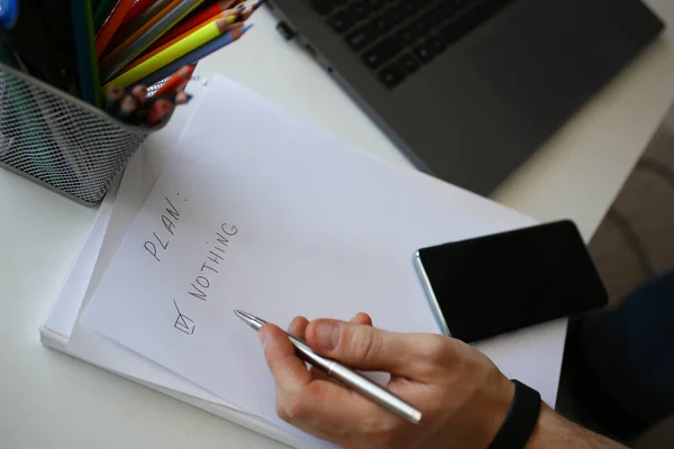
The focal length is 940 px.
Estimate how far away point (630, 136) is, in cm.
93.2
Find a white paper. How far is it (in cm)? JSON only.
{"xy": [279, 246], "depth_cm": 70.8}
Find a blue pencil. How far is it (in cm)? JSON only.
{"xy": [193, 56], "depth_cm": 59.4}
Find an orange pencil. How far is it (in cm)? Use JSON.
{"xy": [178, 39], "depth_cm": 60.5}
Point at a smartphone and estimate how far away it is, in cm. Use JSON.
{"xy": [509, 280], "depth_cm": 76.7}
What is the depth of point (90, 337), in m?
0.632
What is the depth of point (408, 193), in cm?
78.7
